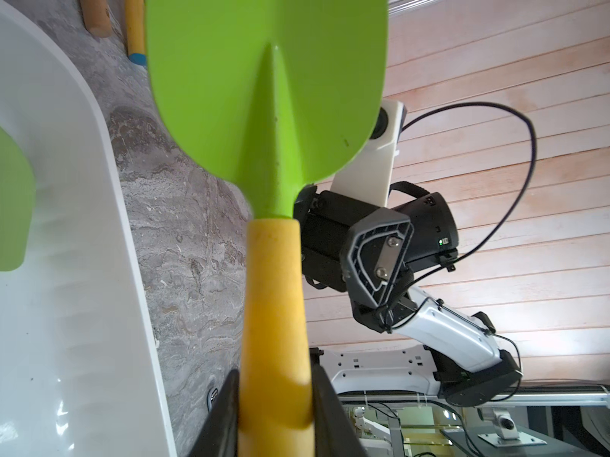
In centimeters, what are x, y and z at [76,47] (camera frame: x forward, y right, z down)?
(22.0, -21.3, -15.8)

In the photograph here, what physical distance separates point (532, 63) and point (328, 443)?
3.022 ft

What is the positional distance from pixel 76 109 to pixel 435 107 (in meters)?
0.79

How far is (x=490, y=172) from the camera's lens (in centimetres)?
71.8

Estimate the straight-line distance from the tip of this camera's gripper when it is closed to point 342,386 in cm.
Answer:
43.6

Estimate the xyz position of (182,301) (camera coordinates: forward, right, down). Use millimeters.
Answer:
(325, -166, 91)

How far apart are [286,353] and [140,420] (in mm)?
186

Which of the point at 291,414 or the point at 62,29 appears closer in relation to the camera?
the point at 291,414

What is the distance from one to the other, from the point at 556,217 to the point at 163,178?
0.89 m

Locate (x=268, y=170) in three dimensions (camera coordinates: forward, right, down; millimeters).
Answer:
(80, -12, -17)

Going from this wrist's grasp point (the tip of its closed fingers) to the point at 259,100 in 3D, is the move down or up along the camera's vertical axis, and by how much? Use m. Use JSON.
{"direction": "up", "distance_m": 0.089}

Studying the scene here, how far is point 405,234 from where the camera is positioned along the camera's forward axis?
0.19 meters

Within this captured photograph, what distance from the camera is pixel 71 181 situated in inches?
6.27

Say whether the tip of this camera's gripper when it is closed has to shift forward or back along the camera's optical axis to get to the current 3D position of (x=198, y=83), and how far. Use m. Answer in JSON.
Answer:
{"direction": "back", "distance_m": 0.022}

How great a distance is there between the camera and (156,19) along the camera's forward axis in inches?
2.50

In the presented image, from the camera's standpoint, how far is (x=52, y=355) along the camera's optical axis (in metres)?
0.16

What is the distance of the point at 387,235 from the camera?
189 mm

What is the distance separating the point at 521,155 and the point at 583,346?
47.5 centimetres

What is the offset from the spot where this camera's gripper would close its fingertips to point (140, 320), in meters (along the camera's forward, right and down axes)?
(0.075, -0.107, 0.009)

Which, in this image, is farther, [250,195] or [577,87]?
[577,87]

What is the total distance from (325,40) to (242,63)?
2.5 centimetres

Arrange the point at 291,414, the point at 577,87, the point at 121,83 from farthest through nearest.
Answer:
the point at 577,87 > the point at 121,83 > the point at 291,414

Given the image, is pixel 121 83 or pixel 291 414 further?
pixel 121 83

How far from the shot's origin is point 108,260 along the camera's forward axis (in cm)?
16.5

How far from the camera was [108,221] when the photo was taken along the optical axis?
0.16 m

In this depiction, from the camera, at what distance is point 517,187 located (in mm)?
711

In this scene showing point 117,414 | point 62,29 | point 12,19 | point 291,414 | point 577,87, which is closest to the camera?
point 291,414
